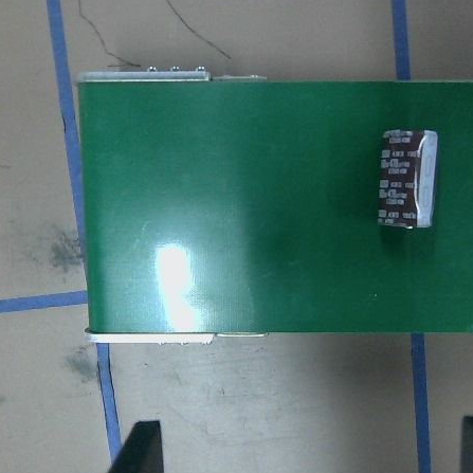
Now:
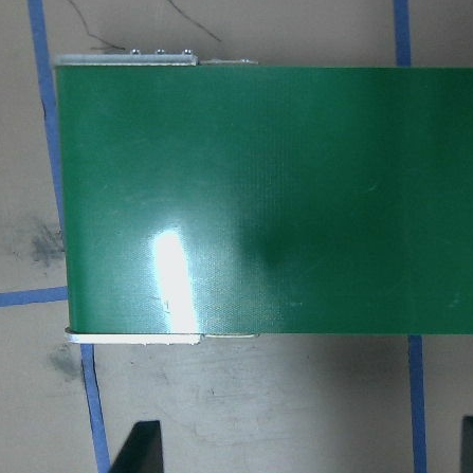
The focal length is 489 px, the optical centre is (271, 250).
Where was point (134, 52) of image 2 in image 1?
[151, 69]
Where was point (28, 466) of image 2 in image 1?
[45, 465]
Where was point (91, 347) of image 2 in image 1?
[107, 349]
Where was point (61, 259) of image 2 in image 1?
[79, 265]
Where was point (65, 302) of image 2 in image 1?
[83, 305]
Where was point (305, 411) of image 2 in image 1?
[312, 410]
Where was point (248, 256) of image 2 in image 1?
[258, 259]
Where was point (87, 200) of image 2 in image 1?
[107, 207]
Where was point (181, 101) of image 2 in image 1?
[195, 114]
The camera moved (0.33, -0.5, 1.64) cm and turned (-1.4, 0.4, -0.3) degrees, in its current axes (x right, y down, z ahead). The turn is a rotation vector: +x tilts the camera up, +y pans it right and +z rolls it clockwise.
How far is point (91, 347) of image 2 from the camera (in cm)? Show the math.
Same point in image 1: (107, 349)
Lens distortion: small
Without the rotation = (107, 349) rotated by (1.4, -0.4, 0.3) degrees = (103, 336)
Shift in x = 103 - 91 = 12 px
Pixels from centre = 103 - 271 = -168 px
Depth = (focal length * move right - pixels from centre * move ahead) / shift = (489 * 0.33 - (-168) * 1.64) / 12 = (161.37 - (-275.52)) / 12 = 436.89 / 12 = 36.4 cm
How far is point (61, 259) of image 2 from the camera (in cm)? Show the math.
Same point in image 1: (79, 265)
Lens distortion: small
Without the rotation = (79, 265) rotated by (1.4, -0.4, 0.3) degrees = (75, 252)
Shift in x = 75 - 61 = 14 px
Pixels from centre = 75 - 271 = -196 px
Depth = (focal length * move right - pixels from centre * move ahead) / shift = (489 * 0.33 - (-196) * 1.64) / 14 = (161.37 - (-321.44)) / 14 = 482.81 / 14 = 34.5 cm
